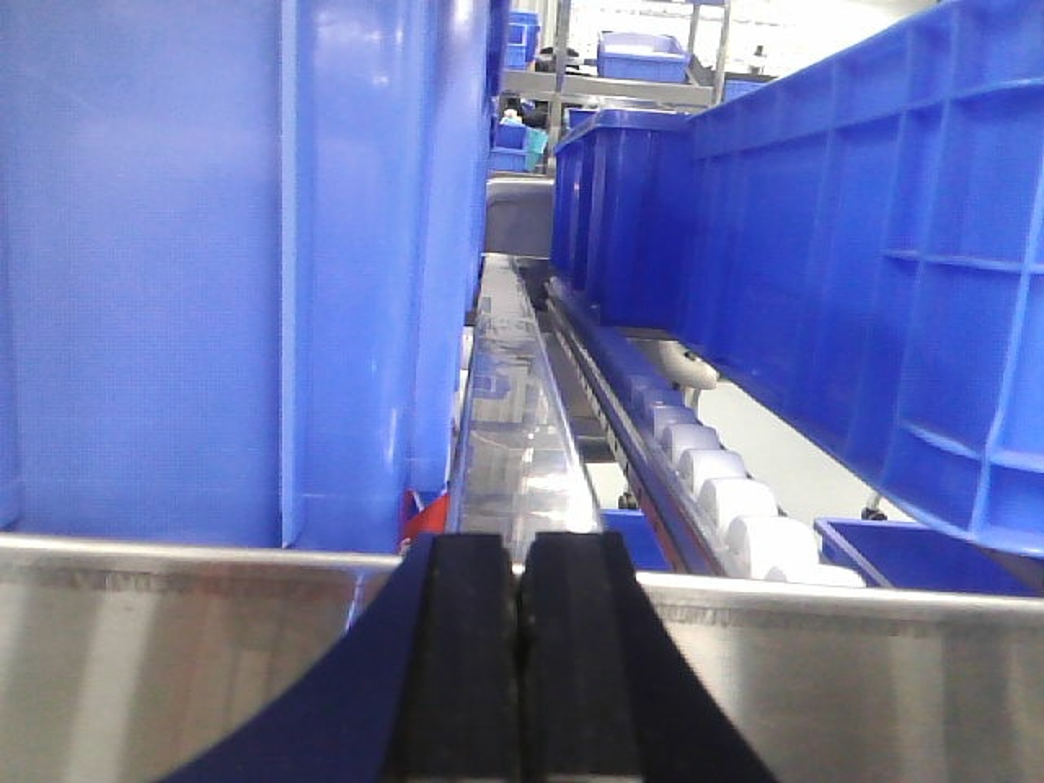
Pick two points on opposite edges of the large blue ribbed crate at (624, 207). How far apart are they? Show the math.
Real size ≈ 16.8 cm
Edges: (620, 323), (628, 112)
Size in pixels = sqrt((628 - 620)^2 + (323 - 112)^2) = 211 px
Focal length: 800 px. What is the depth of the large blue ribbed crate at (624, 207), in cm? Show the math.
Depth = focal length * real size / size in pixels = 800 * 16.8 / 211 = 63.7 cm
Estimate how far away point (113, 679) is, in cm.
19.4
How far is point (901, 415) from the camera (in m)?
0.273
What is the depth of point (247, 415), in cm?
21.0
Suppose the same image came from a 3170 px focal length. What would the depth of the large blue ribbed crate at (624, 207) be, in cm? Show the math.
Depth = focal length * real size / size in pixels = 3170 * 16.8 / 211 = 252.4 cm
